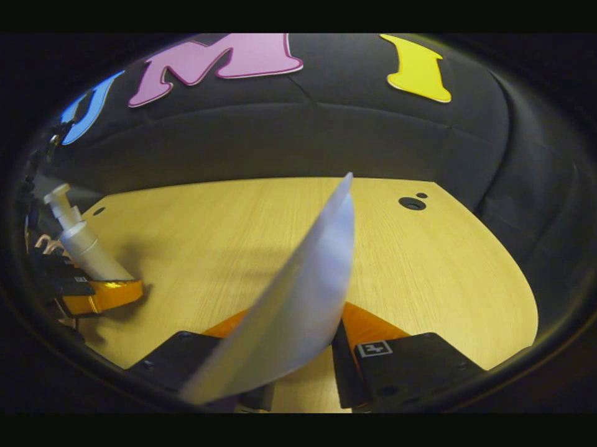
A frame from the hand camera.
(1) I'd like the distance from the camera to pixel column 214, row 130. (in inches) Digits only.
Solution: 13.5
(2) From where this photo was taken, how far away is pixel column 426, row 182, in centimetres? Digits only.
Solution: 44.4
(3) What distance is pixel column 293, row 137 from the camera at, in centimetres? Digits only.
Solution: 37.5
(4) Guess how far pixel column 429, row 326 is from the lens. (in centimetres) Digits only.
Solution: 12.9
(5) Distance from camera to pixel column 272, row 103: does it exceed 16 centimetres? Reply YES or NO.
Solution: YES
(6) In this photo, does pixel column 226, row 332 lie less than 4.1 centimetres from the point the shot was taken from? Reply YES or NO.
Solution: NO
